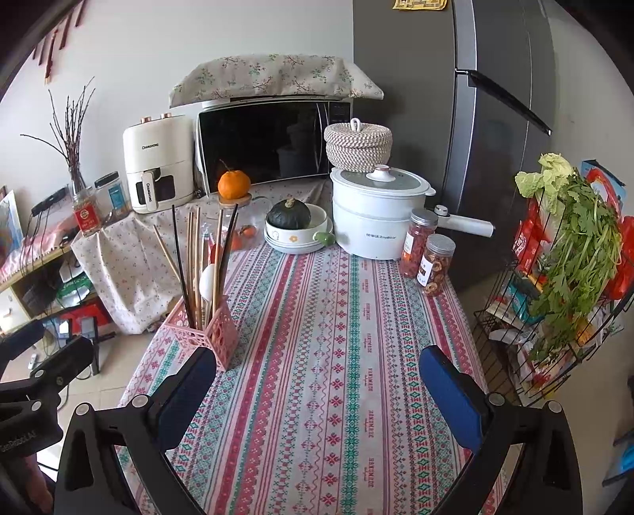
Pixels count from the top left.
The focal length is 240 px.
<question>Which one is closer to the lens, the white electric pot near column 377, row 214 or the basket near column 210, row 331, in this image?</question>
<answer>Closer: the basket</answer>
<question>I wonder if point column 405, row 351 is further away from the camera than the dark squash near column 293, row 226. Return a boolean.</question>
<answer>False</answer>
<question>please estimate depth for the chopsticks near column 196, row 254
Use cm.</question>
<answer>It's about 31.7 centimeters away.</answer>
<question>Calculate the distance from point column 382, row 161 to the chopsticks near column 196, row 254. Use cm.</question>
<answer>Roughly 45.1 centimeters.</answer>
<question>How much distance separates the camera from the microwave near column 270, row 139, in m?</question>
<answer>Somewhere near 0.593 meters.</answer>
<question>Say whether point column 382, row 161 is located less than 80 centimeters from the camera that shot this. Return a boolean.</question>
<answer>True</answer>
